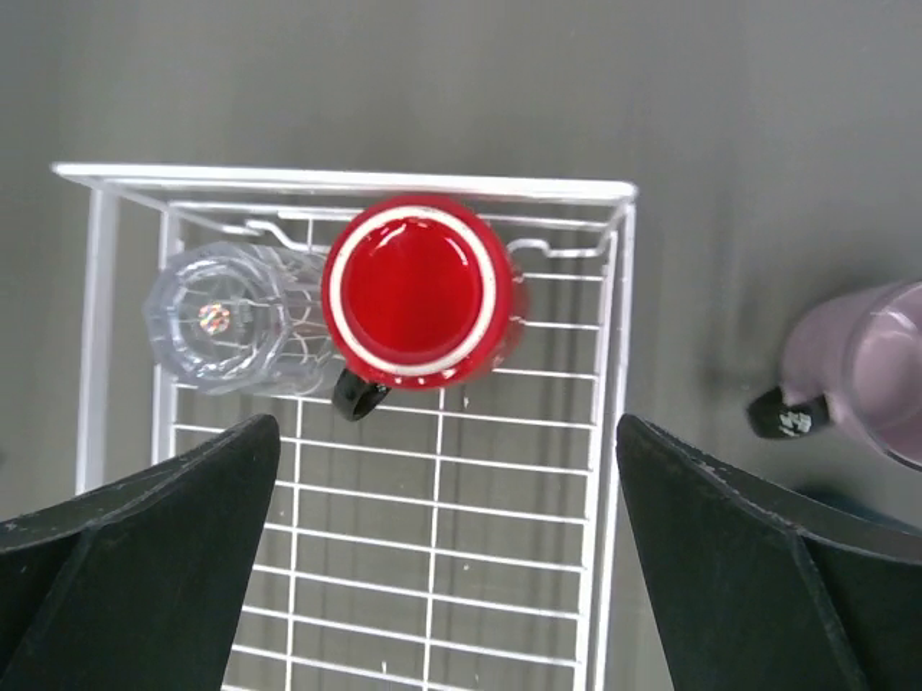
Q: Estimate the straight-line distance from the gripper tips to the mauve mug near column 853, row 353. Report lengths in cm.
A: 20.5 cm away.
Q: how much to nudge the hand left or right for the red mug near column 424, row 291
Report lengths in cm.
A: Around 1.1 cm left.
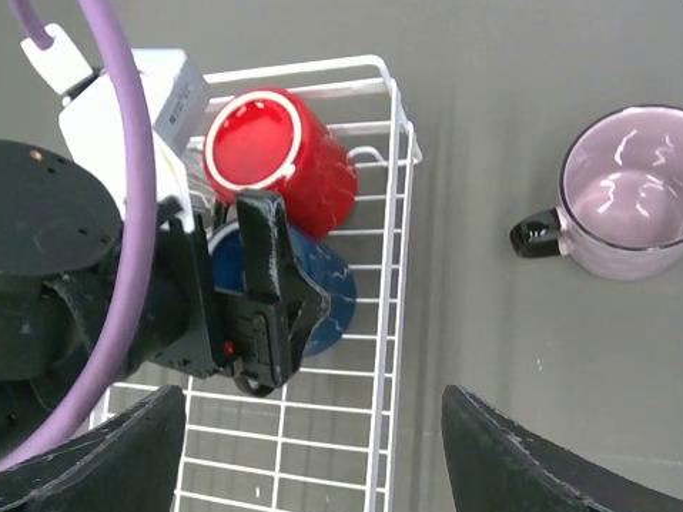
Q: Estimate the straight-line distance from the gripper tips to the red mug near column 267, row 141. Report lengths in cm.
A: 25.2 cm away.
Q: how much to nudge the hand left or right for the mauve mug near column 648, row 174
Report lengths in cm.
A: Around 22.9 cm right.
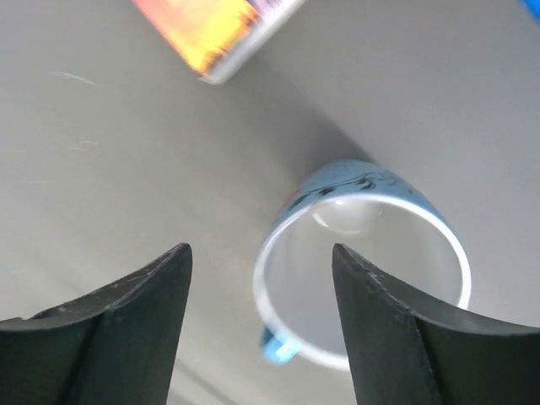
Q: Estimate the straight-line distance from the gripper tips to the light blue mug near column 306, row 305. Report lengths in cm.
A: 4.7 cm away.
